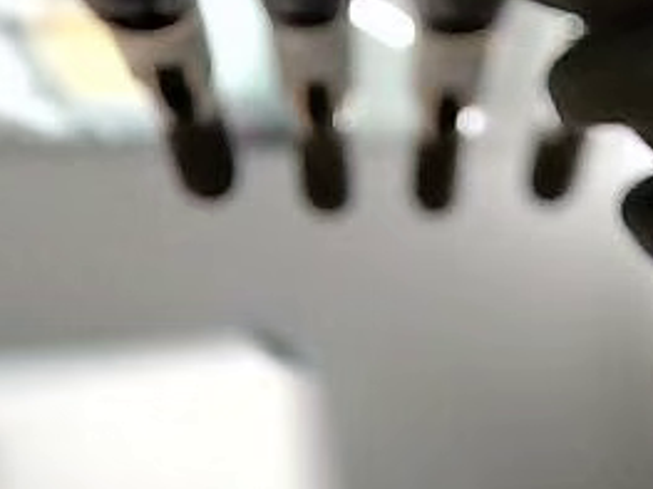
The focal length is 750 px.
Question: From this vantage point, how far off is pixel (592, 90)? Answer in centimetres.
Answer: It's about 7.3 cm away.

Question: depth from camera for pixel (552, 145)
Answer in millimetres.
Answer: I'd estimate 143 mm.

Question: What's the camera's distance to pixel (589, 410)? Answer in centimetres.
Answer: Pixel (589, 410) sits about 122.7 cm away.

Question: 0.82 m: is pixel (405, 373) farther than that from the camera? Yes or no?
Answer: yes

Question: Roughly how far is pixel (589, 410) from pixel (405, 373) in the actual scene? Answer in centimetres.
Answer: It's about 33.4 cm.

